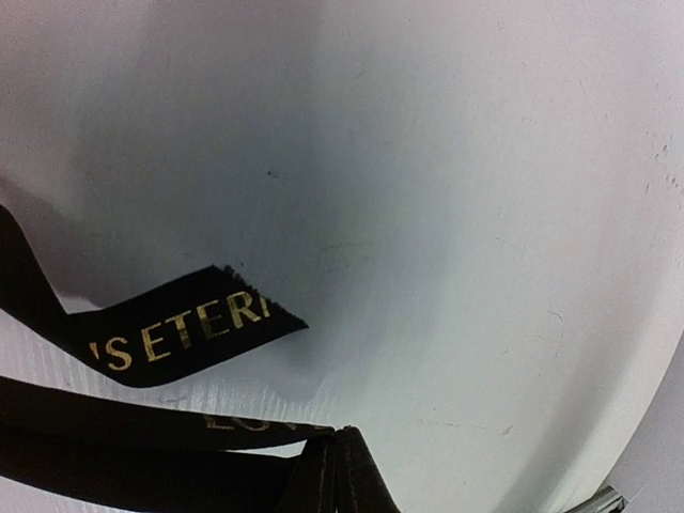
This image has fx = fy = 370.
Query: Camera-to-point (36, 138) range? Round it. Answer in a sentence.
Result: Point (36, 138) sits 7 cm from the camera.
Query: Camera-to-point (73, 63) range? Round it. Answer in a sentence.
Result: Point (73, 63) sits 7 cm from the camera.
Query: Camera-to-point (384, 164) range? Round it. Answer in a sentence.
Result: Point (384, 164) sits 10 cm from the camera.
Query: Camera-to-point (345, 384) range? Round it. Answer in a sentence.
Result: Point (345, 384) sits 12 cm from the camera.
